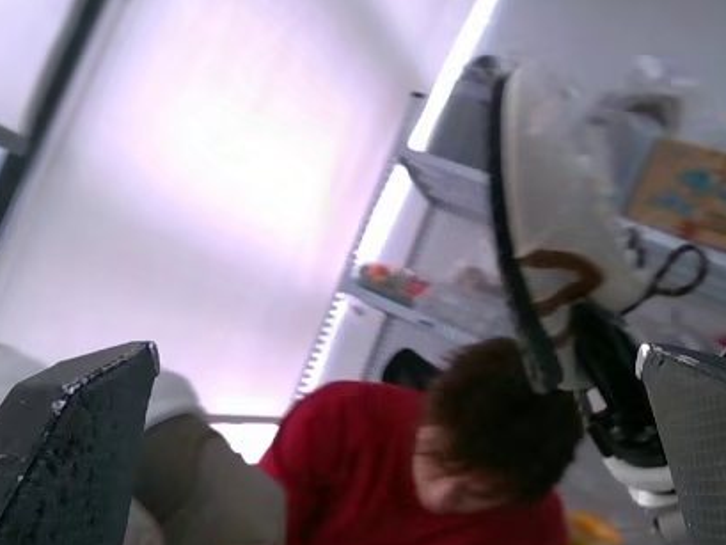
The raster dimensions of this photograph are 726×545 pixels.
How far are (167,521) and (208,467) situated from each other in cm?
2.9

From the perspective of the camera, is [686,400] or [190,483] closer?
[686,400]

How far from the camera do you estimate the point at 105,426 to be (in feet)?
0.263

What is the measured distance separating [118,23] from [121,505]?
1202mm

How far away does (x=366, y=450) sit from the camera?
103.4 centimetres

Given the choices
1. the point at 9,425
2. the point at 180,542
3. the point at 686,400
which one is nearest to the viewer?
the point at 9,425

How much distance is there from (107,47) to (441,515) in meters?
0.908

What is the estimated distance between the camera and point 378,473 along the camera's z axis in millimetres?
1029

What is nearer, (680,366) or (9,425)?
(9,425)

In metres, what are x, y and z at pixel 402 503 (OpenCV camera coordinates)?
(0.058, 0.343, 1.026)

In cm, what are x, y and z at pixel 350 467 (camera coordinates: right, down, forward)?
(-1.8, 29.2, 103.2)

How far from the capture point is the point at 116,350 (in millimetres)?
93

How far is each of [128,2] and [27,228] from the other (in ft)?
1.330

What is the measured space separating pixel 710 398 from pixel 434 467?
34.04 inches

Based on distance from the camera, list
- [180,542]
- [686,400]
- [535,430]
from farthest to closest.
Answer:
[535,430], [180,542], [686,400]

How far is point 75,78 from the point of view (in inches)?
43.41

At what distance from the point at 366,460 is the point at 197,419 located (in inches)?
29.40

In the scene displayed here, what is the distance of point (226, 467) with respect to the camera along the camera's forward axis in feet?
0.994

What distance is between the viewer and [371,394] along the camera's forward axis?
1081 millimetres

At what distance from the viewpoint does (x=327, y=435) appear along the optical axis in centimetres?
103.6

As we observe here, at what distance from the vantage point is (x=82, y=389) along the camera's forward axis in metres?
0.074

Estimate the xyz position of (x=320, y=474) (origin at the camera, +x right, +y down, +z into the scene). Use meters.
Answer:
(-0.063, 0.301, 1.026)

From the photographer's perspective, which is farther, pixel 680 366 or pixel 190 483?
pixel 190 483
